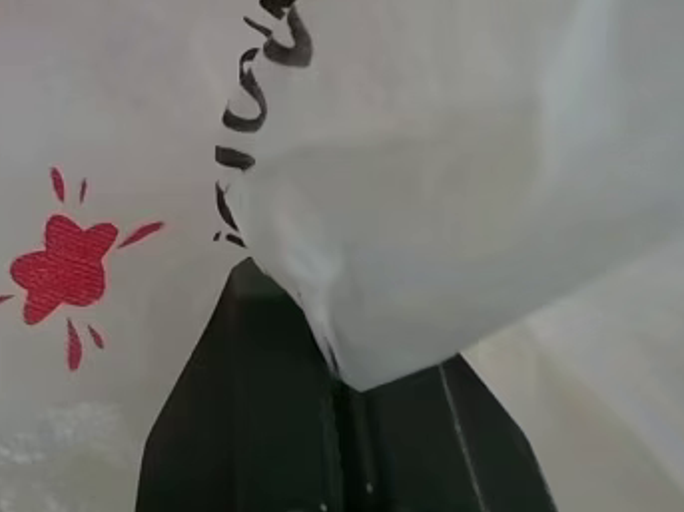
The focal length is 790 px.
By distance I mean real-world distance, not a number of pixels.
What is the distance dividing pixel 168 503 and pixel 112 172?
71 mm

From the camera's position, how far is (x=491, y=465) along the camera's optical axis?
0.066 m

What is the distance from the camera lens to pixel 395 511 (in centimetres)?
6.0

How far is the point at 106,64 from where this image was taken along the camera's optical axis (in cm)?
11.9

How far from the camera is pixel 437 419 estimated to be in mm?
68

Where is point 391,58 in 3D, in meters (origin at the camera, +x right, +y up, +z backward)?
(0.004, 0.017, -0.070)

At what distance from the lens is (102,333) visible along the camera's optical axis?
12.2 centimetres

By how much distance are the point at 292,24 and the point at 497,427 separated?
0.040 meters

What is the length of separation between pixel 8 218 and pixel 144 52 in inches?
1.39

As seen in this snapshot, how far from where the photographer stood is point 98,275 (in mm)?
121

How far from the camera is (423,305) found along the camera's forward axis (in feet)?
0.233

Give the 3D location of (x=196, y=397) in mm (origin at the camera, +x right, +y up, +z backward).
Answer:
(-13, -12, -68)

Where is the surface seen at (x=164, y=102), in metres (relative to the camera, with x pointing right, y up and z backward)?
(-0.027, 0.023, -0.117)

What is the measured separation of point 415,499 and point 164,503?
0.019m

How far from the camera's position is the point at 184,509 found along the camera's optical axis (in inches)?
2.40

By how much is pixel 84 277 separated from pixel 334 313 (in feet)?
0.212

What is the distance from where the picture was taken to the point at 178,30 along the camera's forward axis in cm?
11.5
